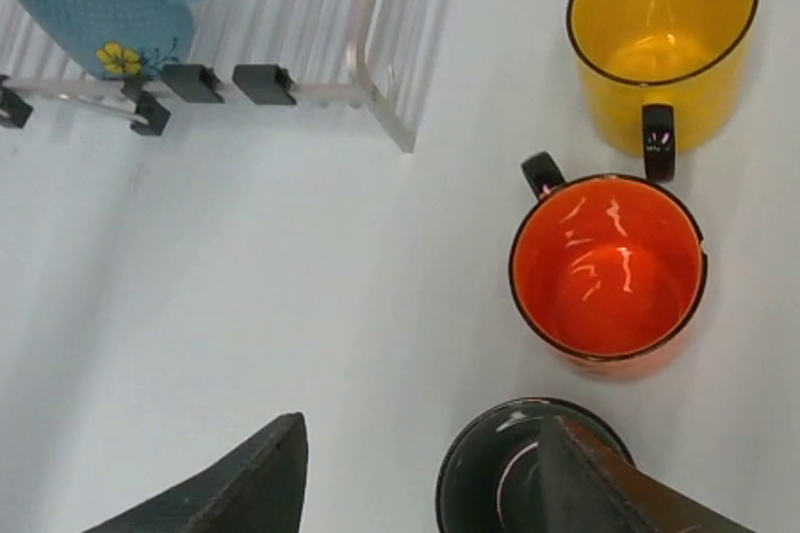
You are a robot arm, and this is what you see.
Q: Poking the yellow mug so it moves away from the image's vertical centre line: right or left side?
A: Left.
Q: Should someone behind the camera, looking the same way, grab the orange cup with their right or left hand if they want to reach across their body?
A: Left.
Q: Should a person facing the camera turn left to look at the yellow mug?
A: Yes.
Q: If I slice the image with a vertical cut through the gripper, which piece, left or right, would contain the orange cup?
A: Right.
